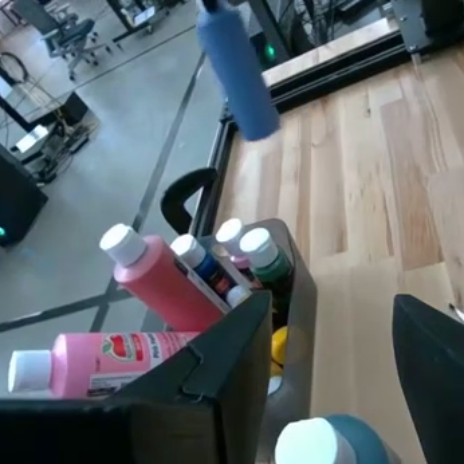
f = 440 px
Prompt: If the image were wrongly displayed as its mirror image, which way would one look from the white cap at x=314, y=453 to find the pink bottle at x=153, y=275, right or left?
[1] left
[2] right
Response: 2

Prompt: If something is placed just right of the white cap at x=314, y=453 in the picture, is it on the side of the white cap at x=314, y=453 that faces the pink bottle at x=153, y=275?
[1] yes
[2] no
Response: 2

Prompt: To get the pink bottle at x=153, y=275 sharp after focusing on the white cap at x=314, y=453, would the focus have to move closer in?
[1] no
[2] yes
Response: 1

